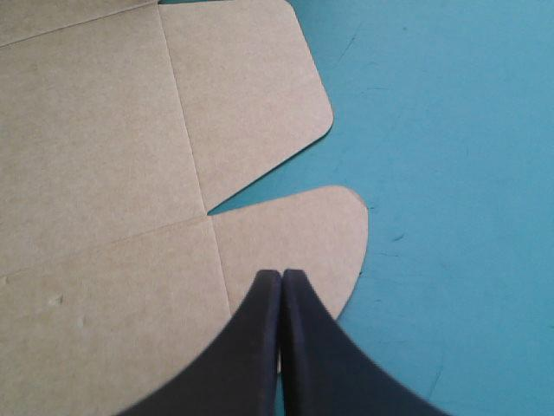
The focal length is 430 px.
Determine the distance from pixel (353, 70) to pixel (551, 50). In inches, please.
Approximately 5.1in
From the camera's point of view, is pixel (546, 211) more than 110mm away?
Yes
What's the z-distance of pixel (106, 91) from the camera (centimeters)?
Approximately 30.2cm
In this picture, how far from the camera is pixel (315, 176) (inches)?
Approximately 10.4in
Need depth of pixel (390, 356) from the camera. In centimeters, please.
Approximately 22.2cm
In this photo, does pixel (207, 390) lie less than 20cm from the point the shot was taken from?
Yes
